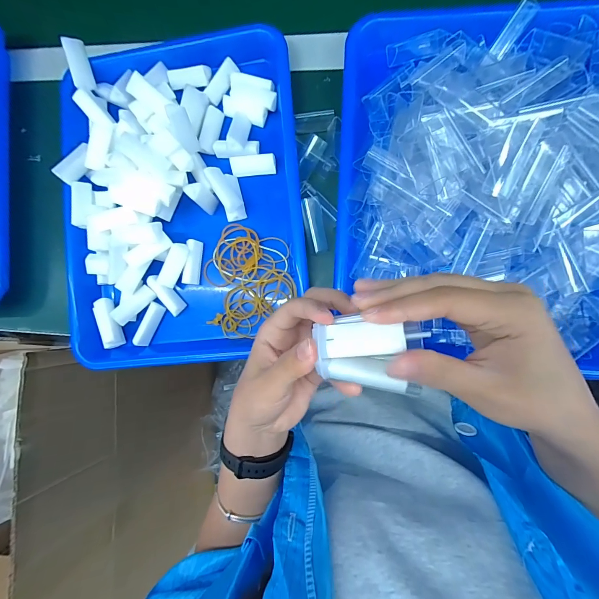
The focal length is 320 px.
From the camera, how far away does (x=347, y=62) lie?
1.031 feet

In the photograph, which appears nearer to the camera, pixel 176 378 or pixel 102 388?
pixel 102 388

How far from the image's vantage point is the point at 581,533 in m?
0.209

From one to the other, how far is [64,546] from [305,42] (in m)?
0.753

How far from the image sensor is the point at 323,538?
0.218 metres

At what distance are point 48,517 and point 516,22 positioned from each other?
796 millimetres

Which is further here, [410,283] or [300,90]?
[300,90]

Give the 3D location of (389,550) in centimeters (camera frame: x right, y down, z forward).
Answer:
(5.9, 16.3, 21.1)

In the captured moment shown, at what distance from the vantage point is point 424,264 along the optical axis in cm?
30.2

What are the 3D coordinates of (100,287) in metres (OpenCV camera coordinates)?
(-0.215, -0.012, 0.350)

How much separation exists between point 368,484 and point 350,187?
0.266 m

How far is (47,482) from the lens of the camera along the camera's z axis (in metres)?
0.444

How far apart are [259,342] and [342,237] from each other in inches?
5.09

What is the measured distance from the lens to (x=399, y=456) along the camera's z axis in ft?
1.040

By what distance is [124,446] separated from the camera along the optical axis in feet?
1.939

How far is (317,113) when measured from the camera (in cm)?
34.5

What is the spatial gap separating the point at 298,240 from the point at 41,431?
1.460 ft

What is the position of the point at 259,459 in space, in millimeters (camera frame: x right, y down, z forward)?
(-33, 132, 268)

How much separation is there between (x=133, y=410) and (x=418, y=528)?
1.843 ft

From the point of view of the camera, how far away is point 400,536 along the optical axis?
22.1cm

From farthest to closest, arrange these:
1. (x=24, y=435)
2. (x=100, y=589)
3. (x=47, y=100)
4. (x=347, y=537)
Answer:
(x=100, y=589)
(x=24, y=435)
(x=47, y=100)
(x=347, y=537)

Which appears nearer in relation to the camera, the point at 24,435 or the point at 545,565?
the point at 545,565

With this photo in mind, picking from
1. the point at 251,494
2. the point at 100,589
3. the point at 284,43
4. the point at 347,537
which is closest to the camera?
the point at 347,537
